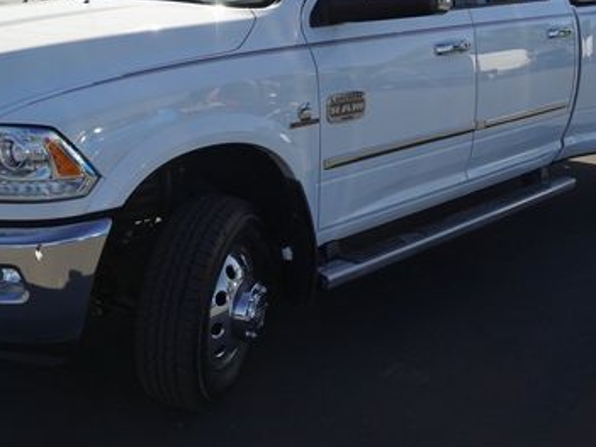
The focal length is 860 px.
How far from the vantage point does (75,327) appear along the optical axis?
2822mm

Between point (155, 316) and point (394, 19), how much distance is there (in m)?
1.76

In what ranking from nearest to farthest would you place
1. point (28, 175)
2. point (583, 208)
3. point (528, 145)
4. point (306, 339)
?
point (28, 175)
point (306, 339)
point (528, 145)
point (583, 208)

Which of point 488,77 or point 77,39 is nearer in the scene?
point 77,39

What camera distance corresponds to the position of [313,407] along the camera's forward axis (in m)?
3.47

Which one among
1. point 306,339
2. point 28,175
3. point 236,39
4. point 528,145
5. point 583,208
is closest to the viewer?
point 28,175

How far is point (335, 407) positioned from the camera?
11.4 ft

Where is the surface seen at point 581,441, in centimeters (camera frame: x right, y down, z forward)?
(103, 79, 326)

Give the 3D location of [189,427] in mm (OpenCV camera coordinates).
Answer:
(-413, 771, 3296)

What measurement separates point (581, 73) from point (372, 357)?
2.45m

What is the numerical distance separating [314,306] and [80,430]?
158cm

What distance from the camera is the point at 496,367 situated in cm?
383

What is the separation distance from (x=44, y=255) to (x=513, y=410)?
6.30ft

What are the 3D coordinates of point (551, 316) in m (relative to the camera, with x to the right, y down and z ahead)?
(1.25, 0.46, 4.39)

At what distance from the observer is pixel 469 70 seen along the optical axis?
4.30 metres

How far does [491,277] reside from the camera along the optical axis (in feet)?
16.1

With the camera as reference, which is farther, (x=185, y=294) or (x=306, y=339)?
(x=306, y=339)

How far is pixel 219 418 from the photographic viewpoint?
3363 mm

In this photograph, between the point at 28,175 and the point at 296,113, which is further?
the point at 296,113

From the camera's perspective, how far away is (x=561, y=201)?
21.7 ft

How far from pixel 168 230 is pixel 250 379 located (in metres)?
0.90

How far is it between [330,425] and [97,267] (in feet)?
3.57

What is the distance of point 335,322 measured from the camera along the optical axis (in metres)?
4.29
